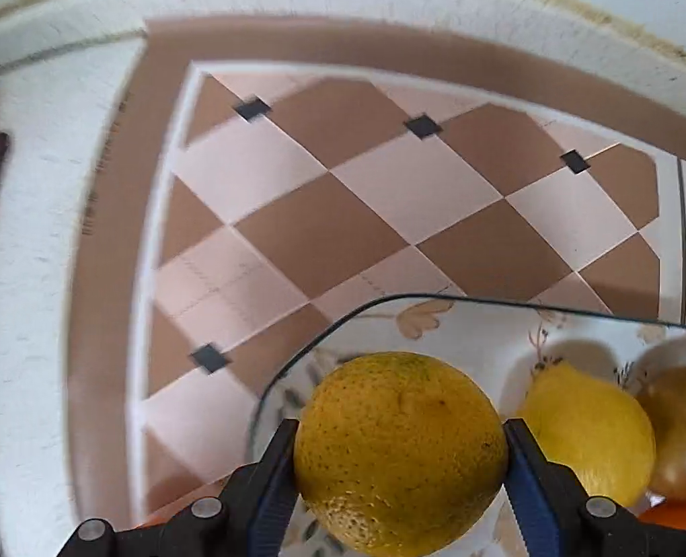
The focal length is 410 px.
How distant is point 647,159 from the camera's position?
0.19 metres

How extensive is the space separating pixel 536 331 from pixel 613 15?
0.17 meters

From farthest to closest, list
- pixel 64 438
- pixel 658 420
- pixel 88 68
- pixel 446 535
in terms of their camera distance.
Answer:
pixel 88 68
pixel 64 438
pixel 658 420
pixel 446 535

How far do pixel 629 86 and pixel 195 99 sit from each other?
246 mm

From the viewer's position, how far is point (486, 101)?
0.622ft

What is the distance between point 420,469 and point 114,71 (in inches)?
9.89

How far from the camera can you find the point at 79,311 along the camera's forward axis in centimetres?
17.8

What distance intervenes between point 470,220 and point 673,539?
15.6cm

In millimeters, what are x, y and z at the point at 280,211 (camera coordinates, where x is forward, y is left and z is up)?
(183, 28, 30)

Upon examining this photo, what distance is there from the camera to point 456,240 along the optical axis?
181mm

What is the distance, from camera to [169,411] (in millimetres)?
173

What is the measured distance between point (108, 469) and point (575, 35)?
0.33 metres

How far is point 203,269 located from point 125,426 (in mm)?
86

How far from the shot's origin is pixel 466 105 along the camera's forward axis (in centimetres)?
18.9

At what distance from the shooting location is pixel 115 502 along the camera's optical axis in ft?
0.55

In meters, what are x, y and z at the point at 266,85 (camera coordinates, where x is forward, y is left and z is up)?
(0.191, 0.041, 0.098)

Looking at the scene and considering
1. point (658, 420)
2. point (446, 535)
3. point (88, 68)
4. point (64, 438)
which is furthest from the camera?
point (88, 68)

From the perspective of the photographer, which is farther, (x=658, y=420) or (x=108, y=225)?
(x=108, y=225)

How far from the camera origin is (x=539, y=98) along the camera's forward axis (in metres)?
0.19

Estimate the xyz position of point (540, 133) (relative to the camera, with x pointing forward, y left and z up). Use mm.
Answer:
(188, -100, 78)

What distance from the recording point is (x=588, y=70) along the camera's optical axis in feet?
0.61

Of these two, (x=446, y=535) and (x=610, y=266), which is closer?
(x=446, y=535)

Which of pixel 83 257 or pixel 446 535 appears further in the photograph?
pixel 83 257
